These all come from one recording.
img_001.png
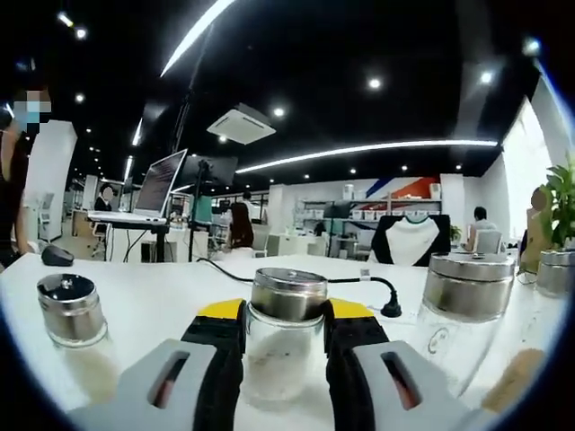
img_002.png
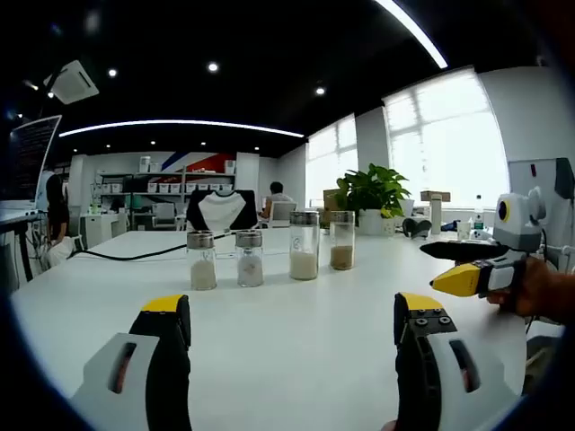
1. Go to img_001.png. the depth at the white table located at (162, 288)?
The depth is 27.6 cm.
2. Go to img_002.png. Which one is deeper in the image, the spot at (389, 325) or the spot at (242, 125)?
It would be the spot at (242, 125).
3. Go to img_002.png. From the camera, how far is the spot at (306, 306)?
It's 22.3 cm away.
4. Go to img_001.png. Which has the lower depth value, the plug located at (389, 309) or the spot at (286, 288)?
The spot at (286, 288), it seems.
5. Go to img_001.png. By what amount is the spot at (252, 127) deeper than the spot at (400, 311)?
Something like 264.3 cm.
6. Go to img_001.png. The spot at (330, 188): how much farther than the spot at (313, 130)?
By about 195.7 cm.
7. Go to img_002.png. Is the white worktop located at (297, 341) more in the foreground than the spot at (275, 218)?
yes
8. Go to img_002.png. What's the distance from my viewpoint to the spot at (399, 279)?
Approximately 29.0 cm.
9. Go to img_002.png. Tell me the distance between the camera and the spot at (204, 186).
The depth is 451.0 cm.
